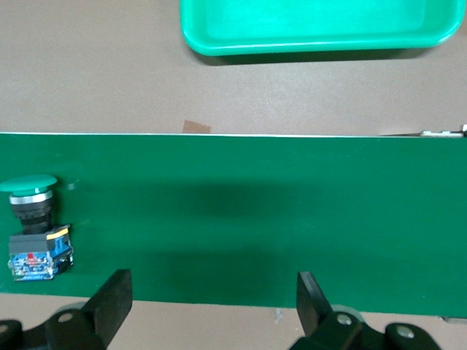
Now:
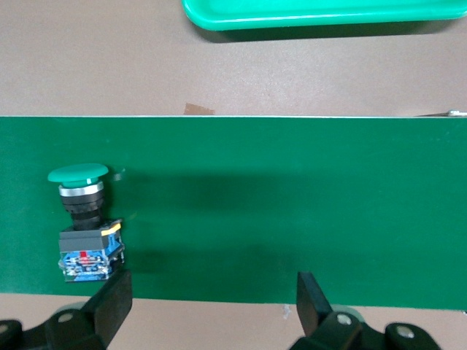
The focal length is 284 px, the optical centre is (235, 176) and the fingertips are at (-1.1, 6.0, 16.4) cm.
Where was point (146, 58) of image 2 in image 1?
[148, 79]
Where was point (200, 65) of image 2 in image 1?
[198, 86]
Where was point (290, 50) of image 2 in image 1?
[281, 73]
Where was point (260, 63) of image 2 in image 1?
[253, 84]
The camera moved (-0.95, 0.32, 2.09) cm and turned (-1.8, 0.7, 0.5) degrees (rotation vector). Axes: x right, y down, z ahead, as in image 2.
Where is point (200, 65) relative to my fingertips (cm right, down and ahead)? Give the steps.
In image 1: (198, 86)
Lens distortion: small
Corrected for the turn = (198, 86) rotated by (1.8, -0.7, -0.5) degrees = (193, 76)
Parallax in y = 76 − 65 = 11 px
Pixels from centre = 76 − 176 = -100 px
Depth = (focal length × move down − pixels from centre × move ahead) ÷ parallax = (284 × 0.32 − (-100) × 2.09) ÷ 11 = (90.88 − (-209)) ÷ 11 = 299.88 ÷ 11 = 27.3 cm
Right of the camera = (x − centre x) × depth ÷ focal length = (200 − 235) × 27.3 ÷ 284 = -3.4 cm
Down from the camera = (y − centre y) × depth ÷ focal length = (65 − 176) × 27.3 ÷ 284 = -10.7 cm
Offset = (right, down, depth) − fingertips = (-3.4, -10.7, 27.3) − (-1.1, 6.0, 16.4) = (-2.3, -16.7, 10.9) cm
Between the fingers? no
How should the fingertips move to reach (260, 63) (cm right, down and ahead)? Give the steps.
In image 1: (253, 84)
Lens distortion: small
Corrected for the turn = (253, 84) rotated by (1.8, -0.7, -0.5) degrees = (249, 74)
Parallax in x = 249 − 260 = -11 px
Pixels from centre = 249 − 235 = 14 px
Depth = (focal length × move right − pixels from centre × move ahead) ÷ parallax = (284 × (-0.95) − 14 × 2.09) ÷ (-11) = (-269.8 − 29.26) ÷ (-11) = -299.06 ÷ (-11) = 27.2 cm
Right of the camera = (x − centre x) × depth ÷ focal length = (260 − 235) × 27.2 ÷ 284 = 2.4 cm
Down from the camera = (y − centre y) × depth ÷ focal length = (63 − 176) × 27.2 ÷ 284 = -10.8 cm
Offset = (right, down, depth) − fingertips = (2.4, -10.8, 27.2) − (-1.1, 6.0, 16.4) = (3.5, -16.8, 10.8) cm
Between the fingers? no
